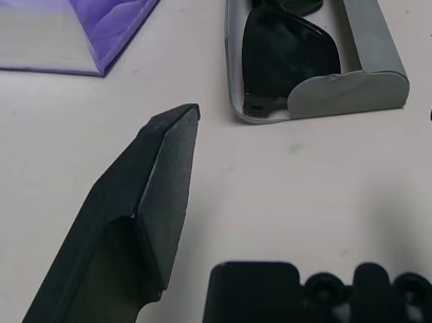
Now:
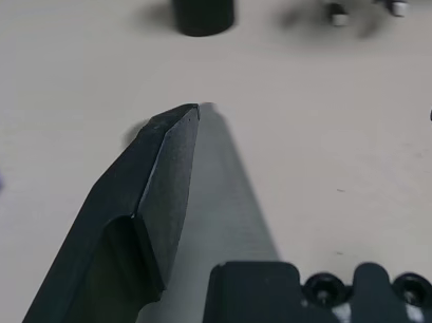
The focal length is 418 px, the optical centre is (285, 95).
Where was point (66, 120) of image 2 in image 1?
out of view
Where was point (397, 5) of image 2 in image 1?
out of view
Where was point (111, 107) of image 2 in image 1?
out of view
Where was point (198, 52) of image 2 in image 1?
out of view
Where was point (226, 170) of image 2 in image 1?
out of view
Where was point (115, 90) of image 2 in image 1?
out of view
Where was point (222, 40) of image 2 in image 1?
out of view
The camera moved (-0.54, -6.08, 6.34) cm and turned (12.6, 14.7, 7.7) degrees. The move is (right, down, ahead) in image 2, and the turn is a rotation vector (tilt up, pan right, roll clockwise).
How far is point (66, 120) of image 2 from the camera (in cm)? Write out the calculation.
Match in image 1: out of view, so can't triangulate
Estimated depth ≈ 30.1 cm
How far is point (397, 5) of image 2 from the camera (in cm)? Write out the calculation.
Match in image 1: out of view, so can't triangulate
Estimated depth ≈ 42.4 cm
